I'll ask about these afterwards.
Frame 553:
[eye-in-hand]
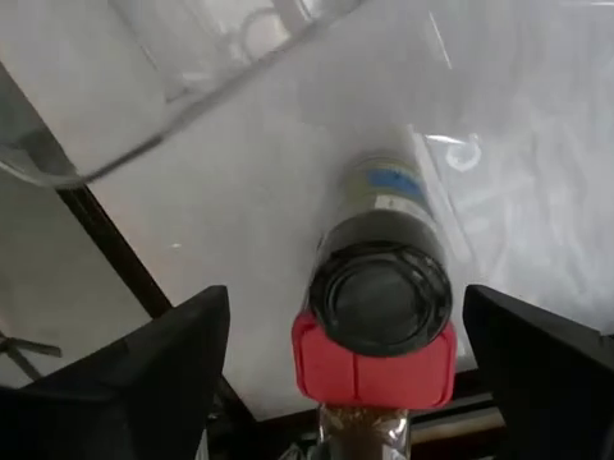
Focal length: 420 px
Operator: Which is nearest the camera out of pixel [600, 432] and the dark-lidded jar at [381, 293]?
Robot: Pixel [600, 432] is nearer the lens.
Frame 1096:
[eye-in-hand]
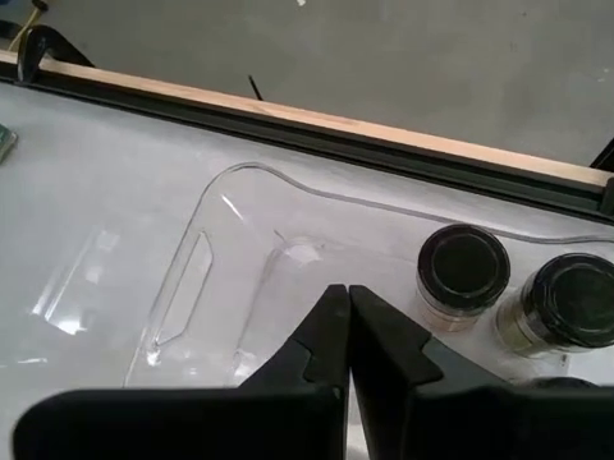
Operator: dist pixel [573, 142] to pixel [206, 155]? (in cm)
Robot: Roughly 114.5 centimeters in a straight line.
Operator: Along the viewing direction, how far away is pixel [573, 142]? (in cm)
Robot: I'd estimate 115.5 centimeters.
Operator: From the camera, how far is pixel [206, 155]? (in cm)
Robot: Close to 40.5 centimeters.
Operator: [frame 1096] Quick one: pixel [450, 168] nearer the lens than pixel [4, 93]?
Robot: yes
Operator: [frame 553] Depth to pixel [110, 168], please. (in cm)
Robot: Close to 24.3 centimeters.
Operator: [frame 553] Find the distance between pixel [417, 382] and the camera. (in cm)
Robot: Depth: 16.8 centimeters.
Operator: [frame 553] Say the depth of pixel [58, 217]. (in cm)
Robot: Close to 29.9 centimeters.
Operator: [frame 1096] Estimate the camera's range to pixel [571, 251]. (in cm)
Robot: 29.6 centimeters from the camera.
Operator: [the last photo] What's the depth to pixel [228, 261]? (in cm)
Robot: Roughly 35.9 centimeters from the viewpoint.
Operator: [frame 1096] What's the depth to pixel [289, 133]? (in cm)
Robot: Roughly 38.1 centimeters from the viewpoint.
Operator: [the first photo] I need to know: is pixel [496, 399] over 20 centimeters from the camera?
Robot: no
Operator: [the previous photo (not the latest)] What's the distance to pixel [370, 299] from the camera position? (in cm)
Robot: Somewhere near 12.8 centimeters.
